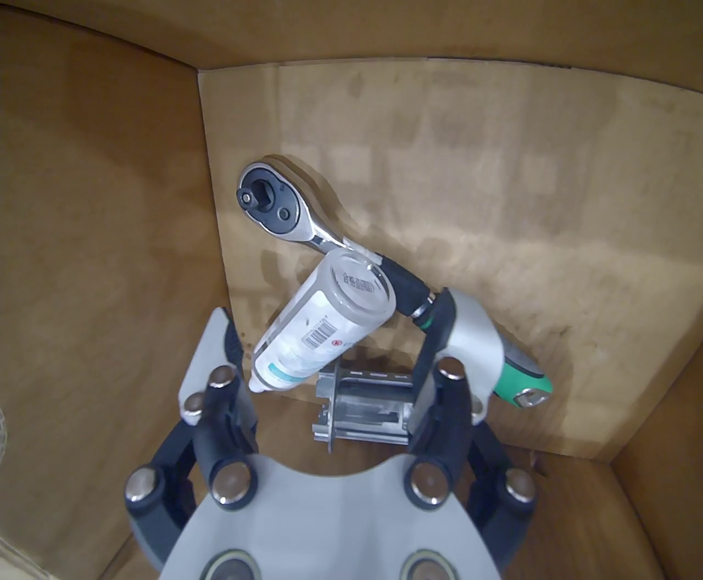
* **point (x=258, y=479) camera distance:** 6.1 cm
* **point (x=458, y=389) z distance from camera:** 7.6 cm
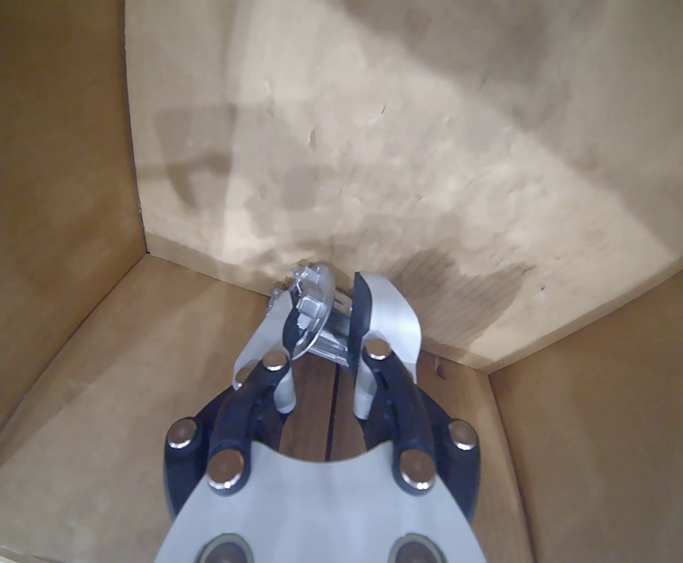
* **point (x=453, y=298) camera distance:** 16.4 cm
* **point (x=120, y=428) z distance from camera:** 10.5 cm
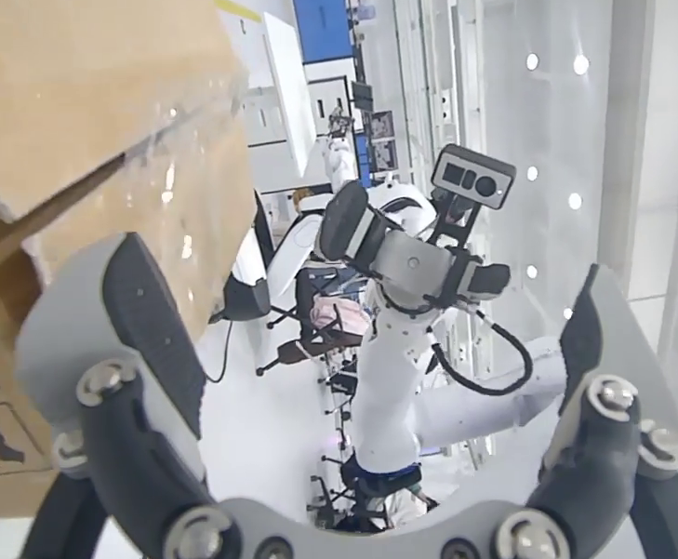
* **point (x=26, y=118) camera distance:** 14.0 cm
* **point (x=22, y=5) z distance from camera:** 14.3 cm
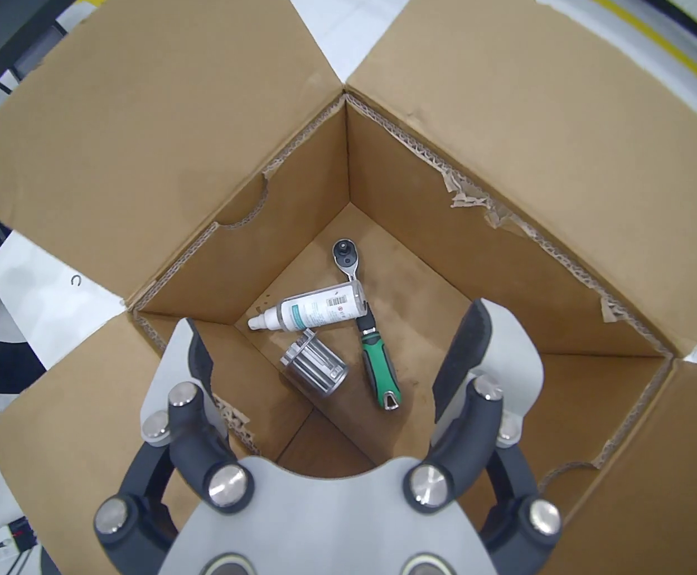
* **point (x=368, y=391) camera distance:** 31.1 cm
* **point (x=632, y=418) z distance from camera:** 16.3 cm
